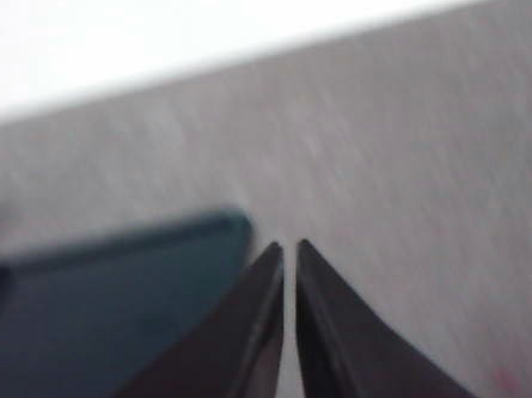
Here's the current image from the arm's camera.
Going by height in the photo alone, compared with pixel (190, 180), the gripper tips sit lower.
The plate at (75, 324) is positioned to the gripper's left.
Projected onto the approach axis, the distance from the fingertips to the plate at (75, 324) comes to 19 centimetres.
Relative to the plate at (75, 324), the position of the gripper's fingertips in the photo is higher.
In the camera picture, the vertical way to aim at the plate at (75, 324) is down.
